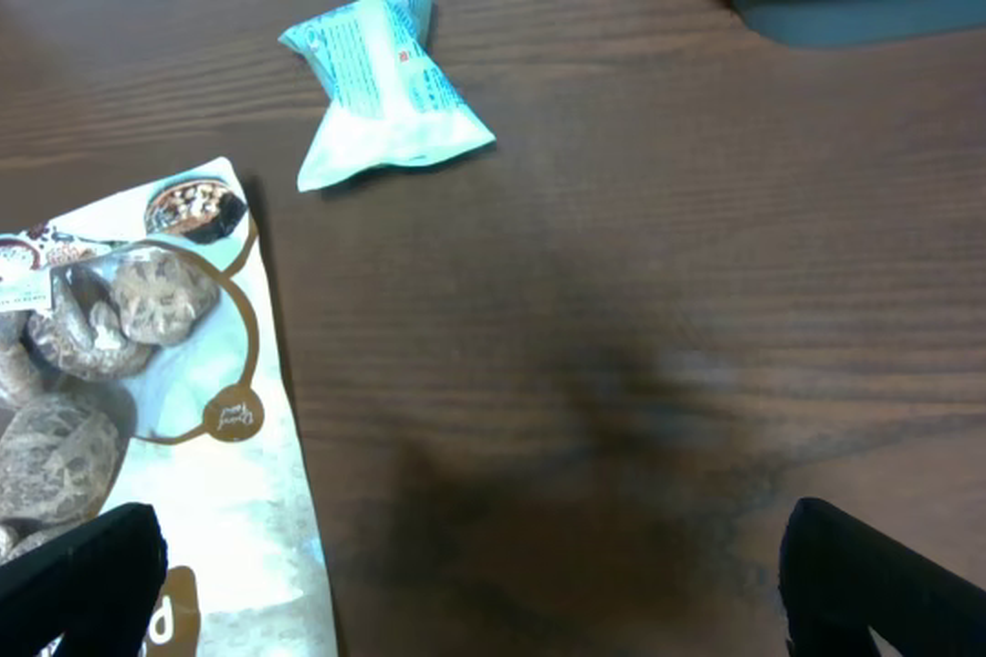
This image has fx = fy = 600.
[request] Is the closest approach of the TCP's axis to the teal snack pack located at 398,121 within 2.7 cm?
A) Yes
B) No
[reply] B) No
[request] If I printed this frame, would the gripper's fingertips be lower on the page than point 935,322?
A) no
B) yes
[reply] B) yes
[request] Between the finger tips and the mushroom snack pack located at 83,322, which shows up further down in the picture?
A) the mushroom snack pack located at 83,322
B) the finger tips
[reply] B) the finger tips
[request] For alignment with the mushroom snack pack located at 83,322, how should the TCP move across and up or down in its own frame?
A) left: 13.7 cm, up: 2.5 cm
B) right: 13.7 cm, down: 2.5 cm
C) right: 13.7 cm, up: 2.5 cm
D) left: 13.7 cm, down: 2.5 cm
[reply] D) left: 13.7 cm, down: 2.5 cm
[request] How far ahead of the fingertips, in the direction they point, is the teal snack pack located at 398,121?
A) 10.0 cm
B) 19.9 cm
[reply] B) 19.9 cm
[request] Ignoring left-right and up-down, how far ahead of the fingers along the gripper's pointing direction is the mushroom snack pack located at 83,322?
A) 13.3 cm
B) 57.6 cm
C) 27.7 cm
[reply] A) 13.3 cm
